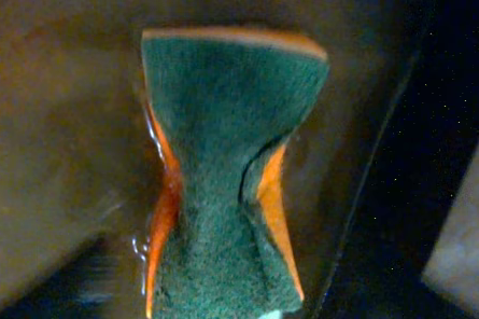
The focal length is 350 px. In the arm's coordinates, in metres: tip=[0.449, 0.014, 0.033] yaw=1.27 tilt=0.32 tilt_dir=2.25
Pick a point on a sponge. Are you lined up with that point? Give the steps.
Sponge: pixel (235, 78)
Where the gripper would land: (223, 234)
Gap right in the picture ≈ 0.002 m
Gap up in the picture ≈ 0.047 m
Picture right, in the arm's axes = (cos(yaw), sin(yaw)) = (cos(1.27), sin(1.27)) = (0.296, 0.955)
Picture up, in the arm's axes = (-sin(yaw), cos(yaw)) = (-0.955, 0.296)
Move = gap right × picture right + gap up × picture up = 0.002 × (0.296, 0.955) + 0.047 × (-0.955, 0.296) = (-0.044, 0.016) m
Goal = tip + move = (0.449, 0.014) + (-0.044, 0.016) = (0.405, 0.030) m
Distance to move = √((-0.044)² + 0.016²) = 0.047 m
Lined up (within 0.02 m)? 0.047 ≥ 0.02, so no
